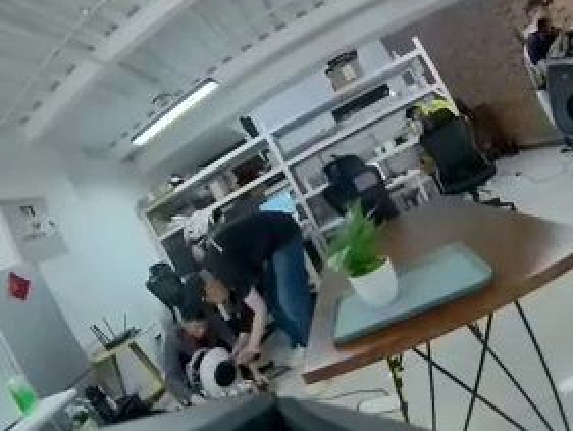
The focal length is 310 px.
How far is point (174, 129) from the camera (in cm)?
405.2
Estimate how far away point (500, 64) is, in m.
3.756
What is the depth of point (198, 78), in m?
3.440
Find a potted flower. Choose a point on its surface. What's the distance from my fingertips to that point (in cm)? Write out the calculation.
Where the fingertips would meet: pixel (257, 375), depth ≈ 10.7 cm
Potted flower: pixel (374, 280), depth ≈ 57.8 cm
Forward = object depth - fingertip depth = 57.8 - 10.7 = 47.1 cm
Right of the fingertips ≈ 19.7 cm
Down from the fingertips ≈ 4.3 cm
Straight-line distance = sqrt(forward^2 + right^2 + down^2) = sqrt(47.1^2 + 19.7^2 + 4.3^2) = 51.2 cm
